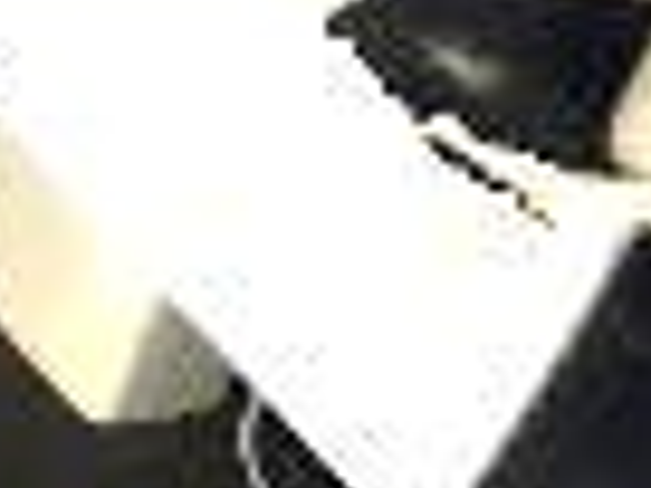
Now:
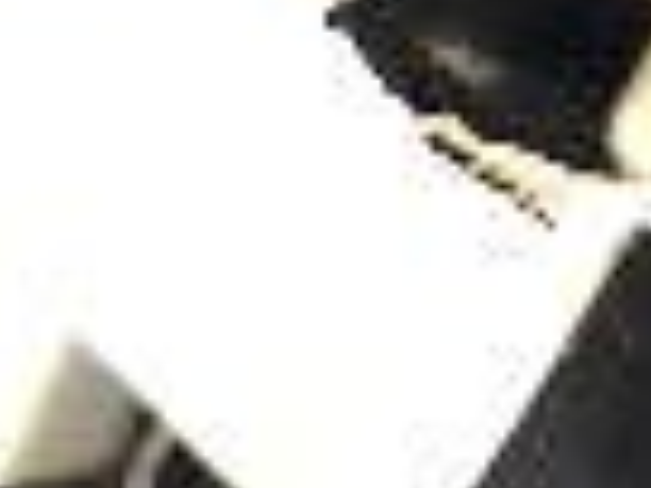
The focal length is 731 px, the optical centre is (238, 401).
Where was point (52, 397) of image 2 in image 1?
[152, 344]
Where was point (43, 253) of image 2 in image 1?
[105, 195]
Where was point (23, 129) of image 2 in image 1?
[89, 90]
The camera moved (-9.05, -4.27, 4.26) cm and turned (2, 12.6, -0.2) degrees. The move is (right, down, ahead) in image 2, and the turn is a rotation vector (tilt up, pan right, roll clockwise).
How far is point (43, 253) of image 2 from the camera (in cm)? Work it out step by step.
In image 1: (105, 195)
Lens distortion: small
Without the rotation = (105, 195) rotated by (-2, -12.6, 0.2) degrees = (-68, 209)
Disparity in x = -68 - 43 = -111 px
Pixels from centre = -68 - 238 = -306 px
Depth = (focal length × move right - pixels from centre × move ahead) / disparity = (731 × (-9.05) - (-306) × 4.26) / (-111) = (-6615.55 - (-1303.56)) / (-111) = -5311.99 / (-111) = 47.9 cm
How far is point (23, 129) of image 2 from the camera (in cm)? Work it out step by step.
In image 1: (89, 90)
Lens distortion: too large to triangulate
Depth ≈ 49.8 cm
